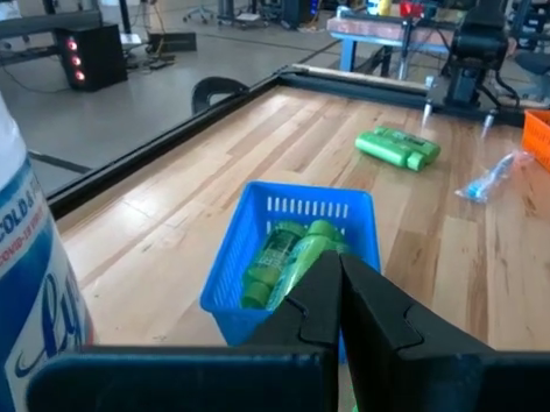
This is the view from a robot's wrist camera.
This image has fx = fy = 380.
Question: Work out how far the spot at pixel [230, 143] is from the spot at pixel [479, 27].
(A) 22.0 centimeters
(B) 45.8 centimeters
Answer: B

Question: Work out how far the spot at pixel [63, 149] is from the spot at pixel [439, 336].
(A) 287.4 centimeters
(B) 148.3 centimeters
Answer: A

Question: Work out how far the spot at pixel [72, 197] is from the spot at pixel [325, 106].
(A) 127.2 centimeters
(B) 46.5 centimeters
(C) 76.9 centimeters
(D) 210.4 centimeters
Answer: B

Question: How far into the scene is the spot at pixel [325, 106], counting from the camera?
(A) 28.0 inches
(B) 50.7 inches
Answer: A

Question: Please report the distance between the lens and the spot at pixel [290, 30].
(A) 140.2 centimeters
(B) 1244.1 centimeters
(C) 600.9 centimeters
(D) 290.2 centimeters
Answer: C

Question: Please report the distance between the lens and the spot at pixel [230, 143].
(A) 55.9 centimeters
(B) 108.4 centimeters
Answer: A

